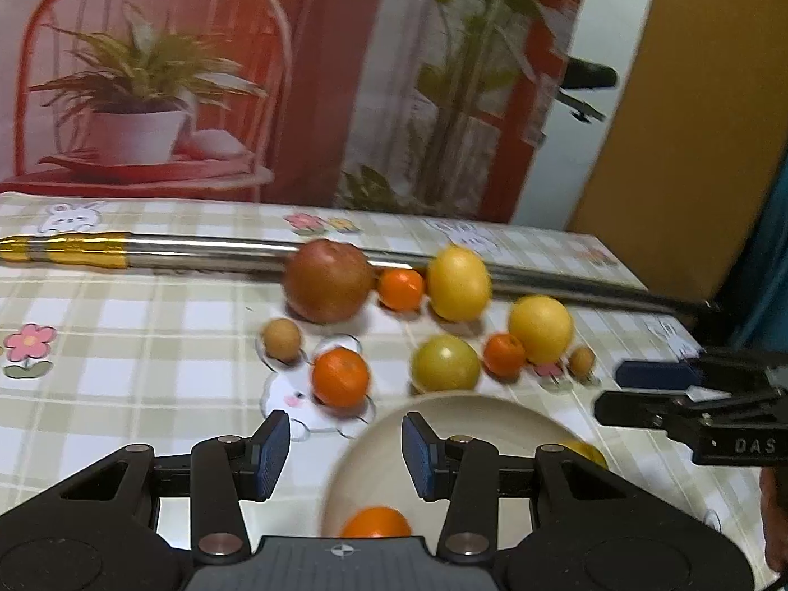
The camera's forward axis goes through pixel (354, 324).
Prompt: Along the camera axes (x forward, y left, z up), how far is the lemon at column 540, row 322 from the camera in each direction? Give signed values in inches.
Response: [11.4, -5.8, -0.1]

